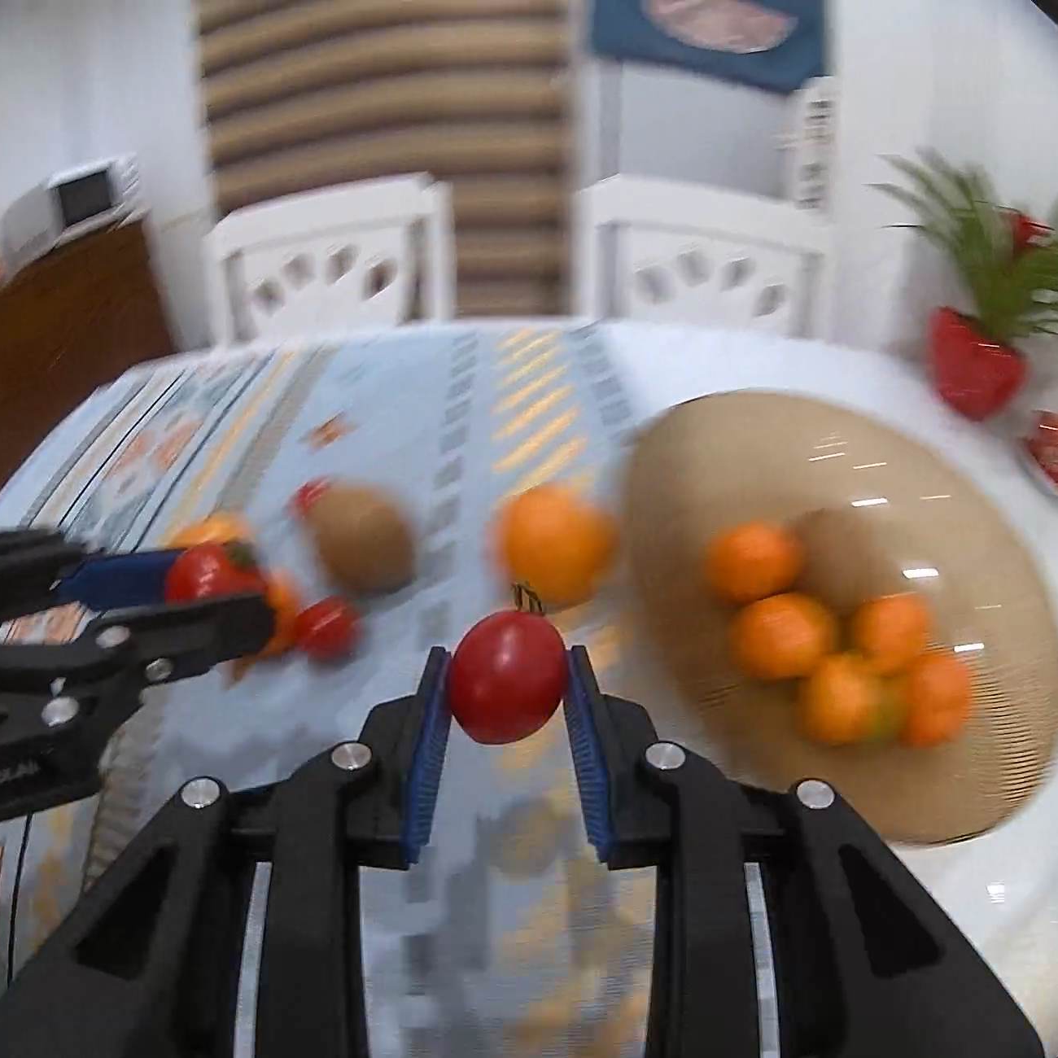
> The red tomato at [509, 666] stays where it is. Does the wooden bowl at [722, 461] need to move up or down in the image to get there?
down
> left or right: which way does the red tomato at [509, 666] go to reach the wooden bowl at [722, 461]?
right
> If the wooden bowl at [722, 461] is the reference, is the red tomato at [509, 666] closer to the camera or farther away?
closer
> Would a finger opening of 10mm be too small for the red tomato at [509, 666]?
Yep
